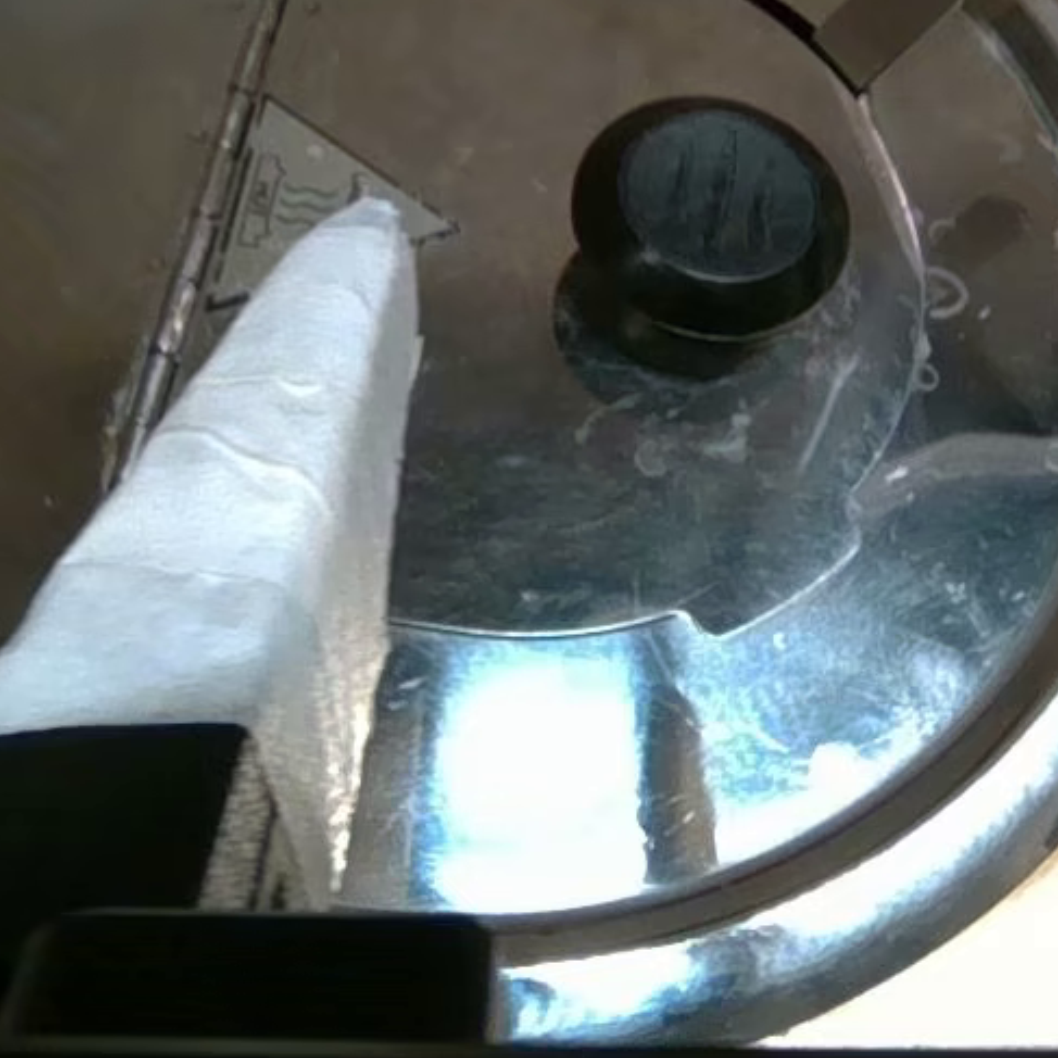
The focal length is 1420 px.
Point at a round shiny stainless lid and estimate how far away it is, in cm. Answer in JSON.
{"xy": [765, 691], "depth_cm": 20.1}
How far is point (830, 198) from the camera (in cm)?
22.1
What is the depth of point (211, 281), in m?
0.220
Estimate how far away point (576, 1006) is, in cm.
17.8
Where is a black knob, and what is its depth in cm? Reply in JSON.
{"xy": [709, 203], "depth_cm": 21.7}
